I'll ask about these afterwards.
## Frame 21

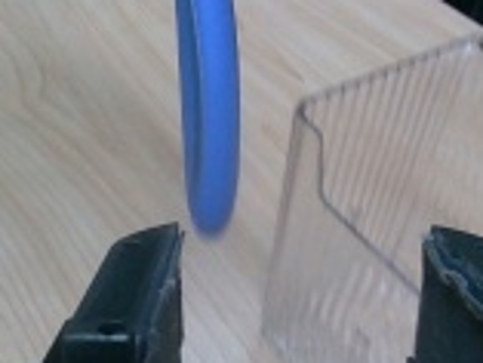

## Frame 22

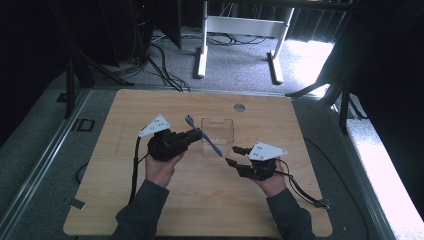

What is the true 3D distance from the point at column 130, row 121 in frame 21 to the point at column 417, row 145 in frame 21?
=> Measured point to point, the point at column 130, row 121 in frame 21 and the point at column 417, row 145 in frame 21 are 177 millimetres apart.
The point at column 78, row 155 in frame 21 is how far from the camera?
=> The distance from the camera to the point at column 78, row 155 in frame 21 is 349 millimetres.
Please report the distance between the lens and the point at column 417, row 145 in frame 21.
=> The distance between the lens and the point at column 417, row 145 in frame 21 is 257 millimetres.
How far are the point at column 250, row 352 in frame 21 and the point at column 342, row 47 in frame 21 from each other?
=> The direct distance between the point at column 250, row 352 in frame 21 and the point at column 342, row 47 in frame 21 works out to 284 millimetres.
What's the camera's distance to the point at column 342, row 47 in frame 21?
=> Along the camera's viewing axis, the point at column 342, row 47 in frame 21 is 487 millimetres out.
